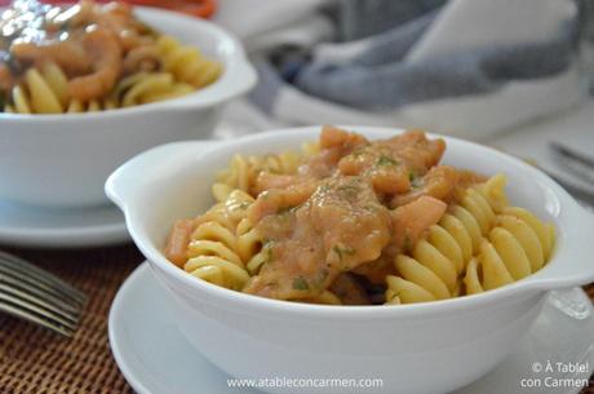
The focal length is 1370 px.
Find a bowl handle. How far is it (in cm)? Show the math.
Pixel: (145, 164)
Endpoints: (106, 193), (213, 141)
Apparent size = sqrt((213 - 106)**2 + (193 - 141)**2) = 119 px
Actual size ~ 3.6 cm
Depth = focal length * actual size / apparent size = 1370 * 3.6 / 119 = 41.4 cm
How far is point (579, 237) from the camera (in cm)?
37.8
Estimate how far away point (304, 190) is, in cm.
39.1
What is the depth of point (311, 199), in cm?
38.4
